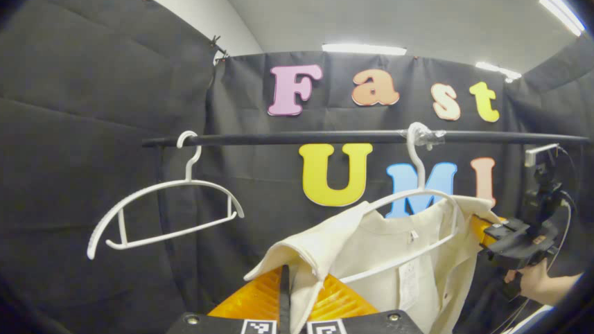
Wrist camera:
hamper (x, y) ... Can't see any hamper.
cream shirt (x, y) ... (375,241)
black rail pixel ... (361,138)
